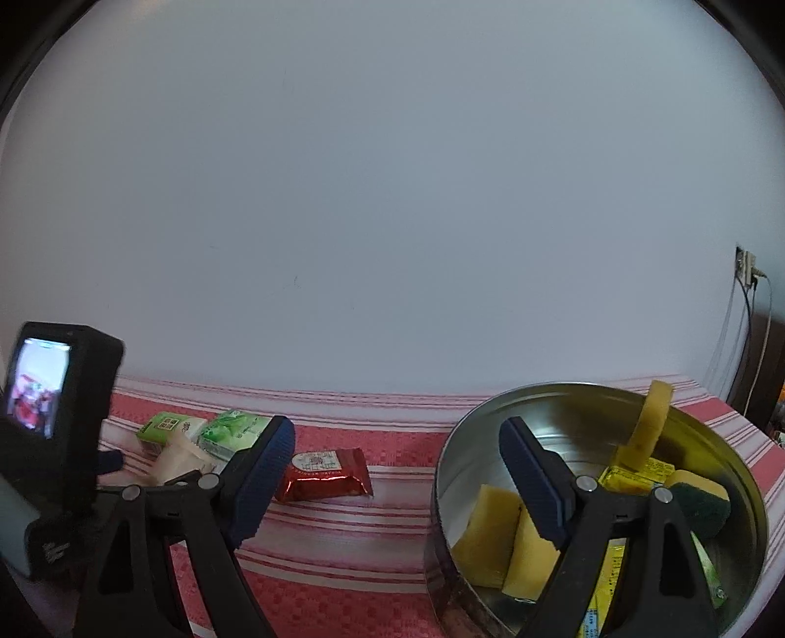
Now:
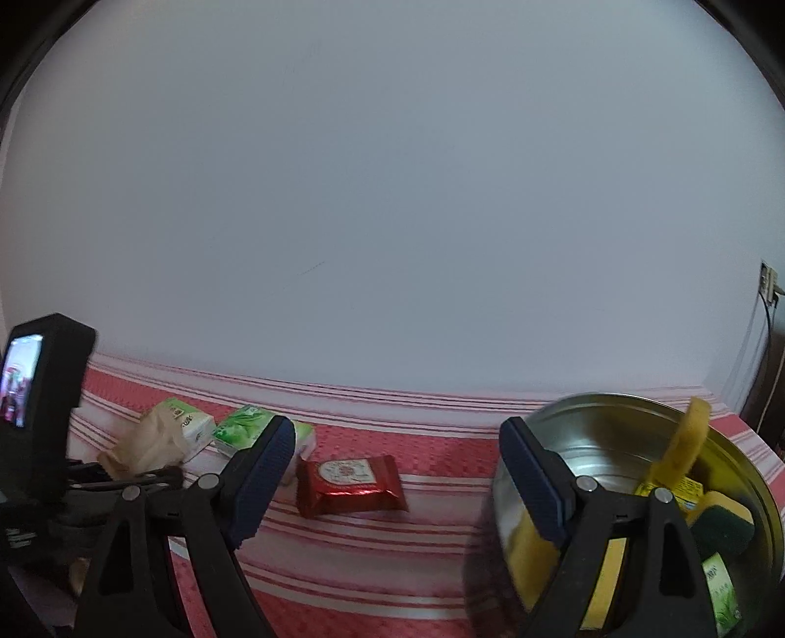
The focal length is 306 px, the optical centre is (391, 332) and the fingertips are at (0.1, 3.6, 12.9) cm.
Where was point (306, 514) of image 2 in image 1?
[281, 500]
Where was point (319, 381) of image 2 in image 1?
[298, 387]
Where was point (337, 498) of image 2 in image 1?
[307, 484]
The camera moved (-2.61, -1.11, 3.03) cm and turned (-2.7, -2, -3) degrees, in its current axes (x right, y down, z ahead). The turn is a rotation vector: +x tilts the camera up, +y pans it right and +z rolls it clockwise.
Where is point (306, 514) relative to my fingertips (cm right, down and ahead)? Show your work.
In image 1: (281, 500)
Lens distortion: noticeable, but triangulation still works here
Corrected for the turn = (281, 500) rotated by (2.7, 2, 3) degrees = (287, 474)
Shift in y = 474 - 514 = -40 px
Pixels from centre = 474 - 332 = 142 px
Depth = (focal length × move down - pixels from centre × move ahead) / shift = (306 × (-1.11) - 142 × 3.03) / (-40) = (-339.66 - 430.26) / (-40) = -769.92 / (-40) = 19.2 cm
Right of the camera ≈ -6.3 cm
Down from the camera ≈ 13.6 cm
Offset = (right, down, depth) - fingertips = (-6.3, 13.6, 19.2) - (0.1, 3.6, 12.9) = (-6.4, 10.0, 6.3) cm
If I closed now, would that point be between the fingertips? no
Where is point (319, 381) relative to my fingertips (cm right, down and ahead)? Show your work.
In image 1: (298, 387)
Lens distortion: too large to triangulate
Depth by eye ≈ 37.4 cm
Right of the camera ≈ -9.1 cm
Down from the camera ≈ 6.2 cm
Offset = (right, down, depth) - fingertips = (-9.1, 6.2, 37.4) - (0.1, 3.6, 12.9) = (-9.2, 2.6, 24.5) cm
If I closed now, would that point be between the fingertips? no
